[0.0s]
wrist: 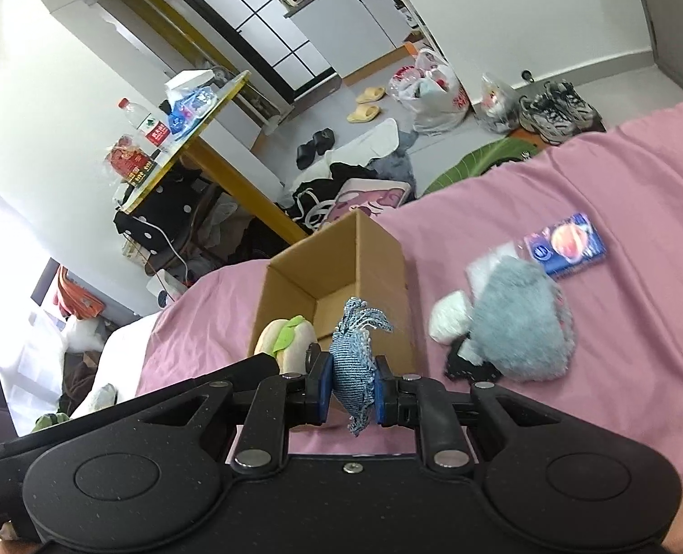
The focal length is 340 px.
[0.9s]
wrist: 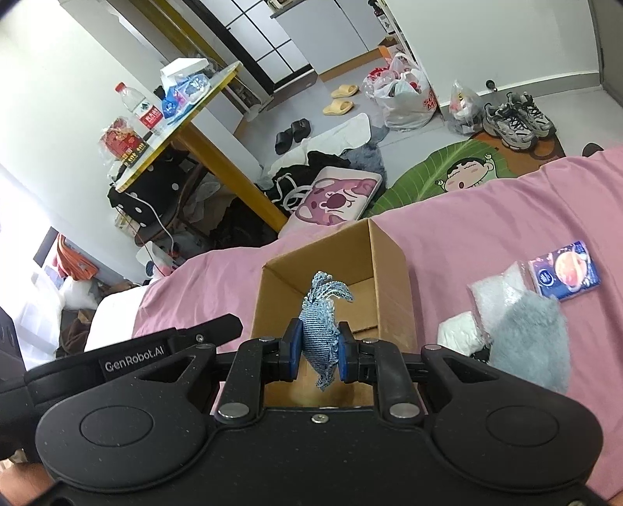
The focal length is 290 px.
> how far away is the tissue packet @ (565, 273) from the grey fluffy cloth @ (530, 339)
~102 millimeters
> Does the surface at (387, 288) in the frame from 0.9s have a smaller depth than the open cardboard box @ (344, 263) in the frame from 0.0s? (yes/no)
Yes
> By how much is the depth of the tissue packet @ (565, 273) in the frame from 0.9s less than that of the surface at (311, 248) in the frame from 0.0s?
189 millimeters
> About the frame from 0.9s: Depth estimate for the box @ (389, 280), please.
~253 millimeters
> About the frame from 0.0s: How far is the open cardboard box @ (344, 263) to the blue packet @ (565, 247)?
~250 millimeters
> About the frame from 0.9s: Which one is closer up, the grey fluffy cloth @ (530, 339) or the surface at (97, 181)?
The grey fluffy cloth @ (530, 339)
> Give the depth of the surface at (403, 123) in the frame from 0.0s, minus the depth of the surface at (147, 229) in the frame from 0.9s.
239 millimeters
